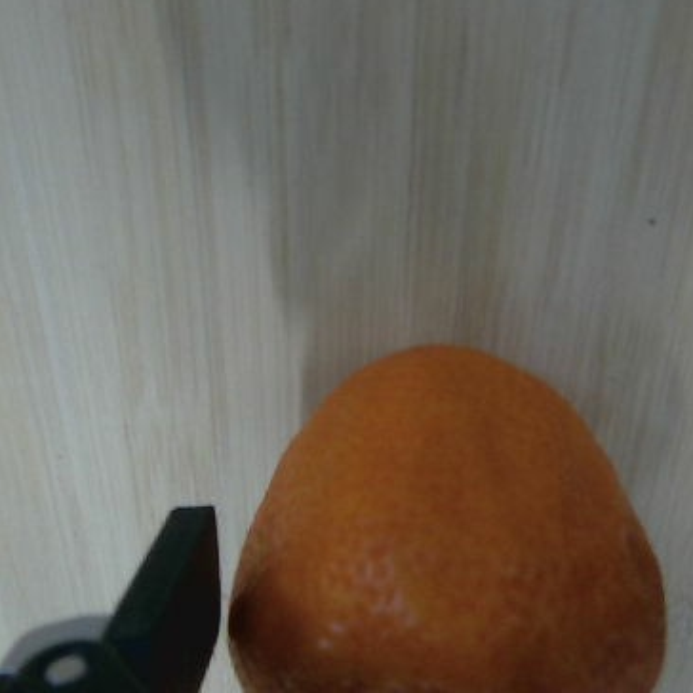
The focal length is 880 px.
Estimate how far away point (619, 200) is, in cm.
16.0
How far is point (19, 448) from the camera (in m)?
0.20
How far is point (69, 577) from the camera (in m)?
0.21
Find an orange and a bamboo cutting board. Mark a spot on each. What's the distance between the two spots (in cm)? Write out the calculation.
Orange: at (446, 541), depth: about 13.1 cm
Bamboo cutting board: at (138, 168), depth: about 16.1 cm
Difference in the image plane: about 7.9 cm
Depth difference = 16.1 - 13.1 = 3.0 cm
Total distance = sqrt(difference in the image plane^2 + depth difference^2) = sqrt(7.9^2 + 3.0^2) = 8.5 cm
